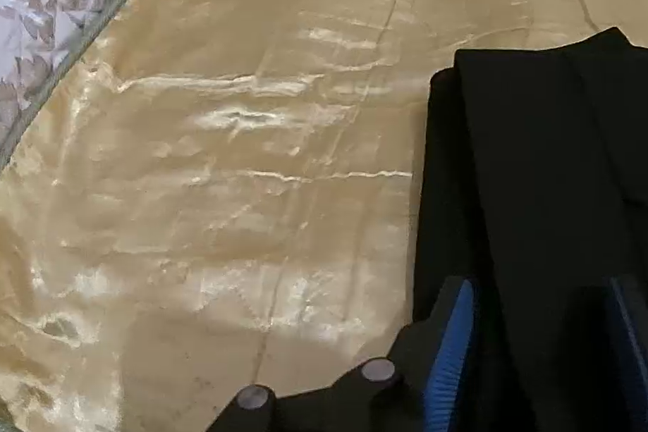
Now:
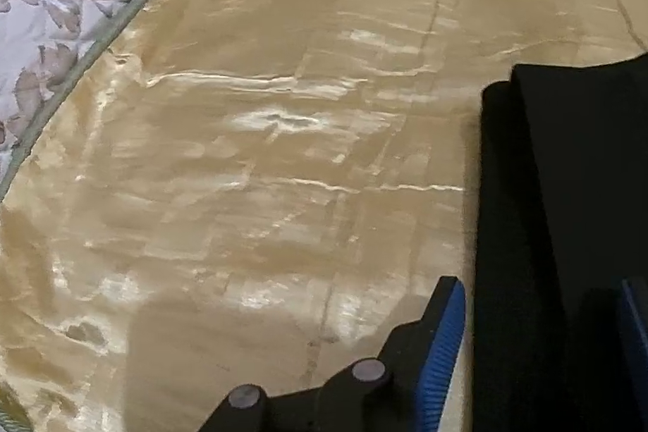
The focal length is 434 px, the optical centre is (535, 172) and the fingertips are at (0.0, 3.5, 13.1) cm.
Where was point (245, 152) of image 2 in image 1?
[208, 149]
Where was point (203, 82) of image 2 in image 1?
[170, 85]
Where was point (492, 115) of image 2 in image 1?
[438, 101]
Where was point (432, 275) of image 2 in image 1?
[379, 259]
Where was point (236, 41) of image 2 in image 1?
[202, 45]
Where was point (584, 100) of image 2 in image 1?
[524, 80]
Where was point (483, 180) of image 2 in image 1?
[426, 163]
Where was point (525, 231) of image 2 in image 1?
[463, 209]
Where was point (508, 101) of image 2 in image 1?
[453, 87]
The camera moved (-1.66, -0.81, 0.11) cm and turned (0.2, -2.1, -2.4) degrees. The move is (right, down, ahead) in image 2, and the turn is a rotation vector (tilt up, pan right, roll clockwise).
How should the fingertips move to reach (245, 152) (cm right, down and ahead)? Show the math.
In image 1: (208, 149)
Lens distortion: too large to triangulate
Depth: about 18.0 cm
Right of the camera: about -14.3 cm
Down from the camera: about -1.0 cm
From the fingertips = (right, down, depth) - fingertips = (-14.3, -1.0, 18.0) - (0.0, 3.5, 13.1) = (-14.3, -4.5, 4.9) cm
Would closing now pinch that exact spot? no
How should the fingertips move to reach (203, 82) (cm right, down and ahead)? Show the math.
In image 1: (170, 85)
Lens distortion: too large to triangulate
Depth: about 20.6 cm
Right of the camera: about -20.5 cm
Down from the camera: about -5.6 cm
From the fingertips = (right, down, depth) - fingertips = (-20.5, -5.6, 20.6) - (0.0, 3.5, 13.1) = (-20.5, -9.1, 7.5) cm
Would closing now pinch that exact spot? no
